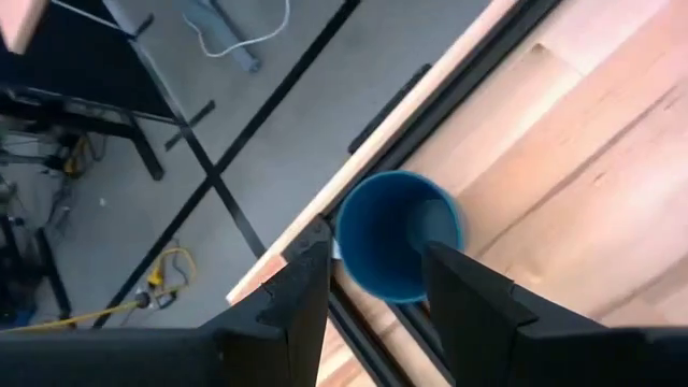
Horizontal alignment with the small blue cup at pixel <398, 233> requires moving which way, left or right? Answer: Right
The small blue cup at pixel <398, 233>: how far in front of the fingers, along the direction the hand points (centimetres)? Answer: Roughly 16.9 centimetres
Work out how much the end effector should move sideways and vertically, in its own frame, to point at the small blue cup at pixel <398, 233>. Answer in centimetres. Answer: Right: 3.2 centimetres / down: 7.4 centimetres
